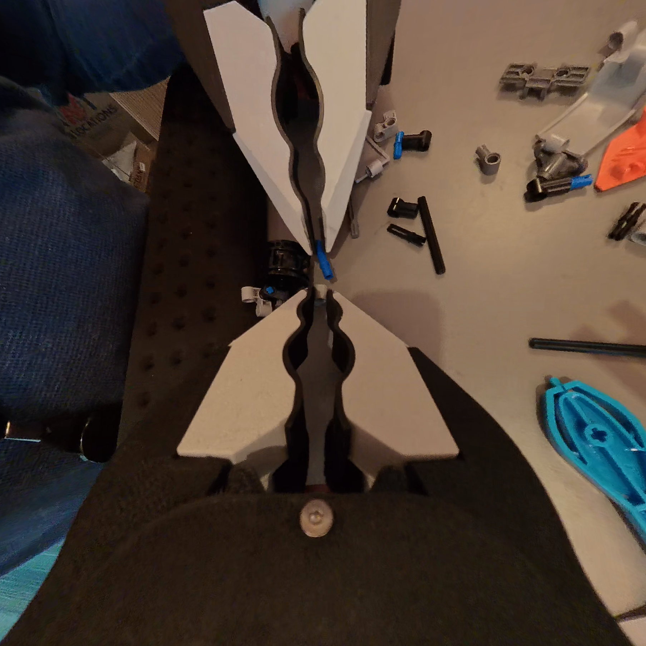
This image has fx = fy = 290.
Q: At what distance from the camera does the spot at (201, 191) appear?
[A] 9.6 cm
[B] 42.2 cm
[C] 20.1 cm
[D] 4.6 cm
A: C
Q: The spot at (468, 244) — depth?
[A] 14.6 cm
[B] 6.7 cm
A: A
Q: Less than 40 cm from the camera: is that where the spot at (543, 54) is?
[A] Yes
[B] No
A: A
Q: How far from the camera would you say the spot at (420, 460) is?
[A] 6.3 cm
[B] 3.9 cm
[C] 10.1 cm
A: A
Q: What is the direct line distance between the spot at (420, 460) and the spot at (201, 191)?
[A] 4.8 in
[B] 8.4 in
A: B
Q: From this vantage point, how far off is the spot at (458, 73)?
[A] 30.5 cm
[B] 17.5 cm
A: B
